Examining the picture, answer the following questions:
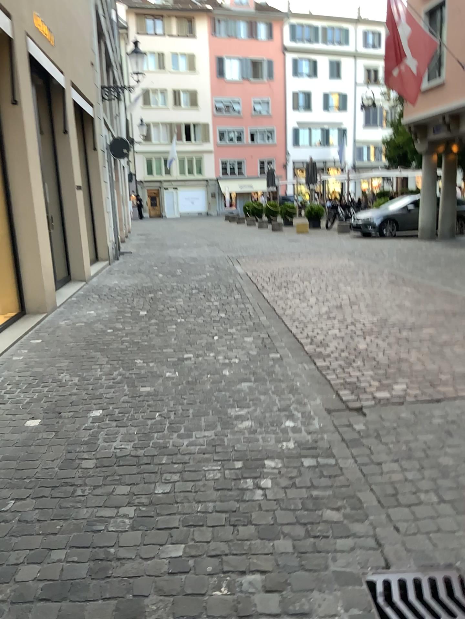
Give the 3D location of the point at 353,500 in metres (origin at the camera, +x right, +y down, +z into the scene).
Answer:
(0.55, 0.90, 2.34)

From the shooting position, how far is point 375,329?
4.93m

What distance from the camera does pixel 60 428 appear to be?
3184mm

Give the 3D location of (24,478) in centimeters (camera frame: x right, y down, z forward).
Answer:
(-103, 87, 256)

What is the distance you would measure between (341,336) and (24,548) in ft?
11.2

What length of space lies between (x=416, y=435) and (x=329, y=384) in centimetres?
100

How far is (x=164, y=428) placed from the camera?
3.15 m

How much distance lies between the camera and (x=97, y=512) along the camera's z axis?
7.46 ft

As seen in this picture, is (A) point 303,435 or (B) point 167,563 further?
(A) point 303,435

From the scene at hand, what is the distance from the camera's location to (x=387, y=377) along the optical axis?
3.97 meters

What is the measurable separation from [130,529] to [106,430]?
105cm

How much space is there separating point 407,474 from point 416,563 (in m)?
0.63

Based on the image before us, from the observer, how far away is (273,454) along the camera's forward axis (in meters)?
2.79

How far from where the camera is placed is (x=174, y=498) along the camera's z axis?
238 centimetres

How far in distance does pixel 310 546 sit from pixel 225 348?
2.78m

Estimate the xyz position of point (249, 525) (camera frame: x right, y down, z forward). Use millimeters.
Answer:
(75, 934, 2170)

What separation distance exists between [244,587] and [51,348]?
362 centimetres

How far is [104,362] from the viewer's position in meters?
4.45

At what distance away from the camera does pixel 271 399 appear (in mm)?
3596
